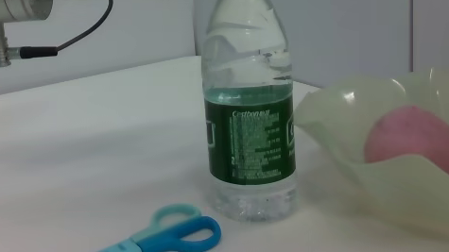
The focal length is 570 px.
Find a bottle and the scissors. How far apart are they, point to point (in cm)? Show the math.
Bottle: pixel (246, 61), depth ≈ 35.4 cm
Scissors: pixel (157, 239), depth ≈ 35.2 cm
Offset across the image ≈ 12.2 cm
Depth offset = 35.4 - 35.2 = 0.2 cm
Total distance = √(offset across the image² + depth offset²) = √(12.2² + 0.2²) = 12.2 cm
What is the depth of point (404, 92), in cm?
48.6
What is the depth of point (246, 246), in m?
0.352
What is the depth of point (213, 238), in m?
0.354
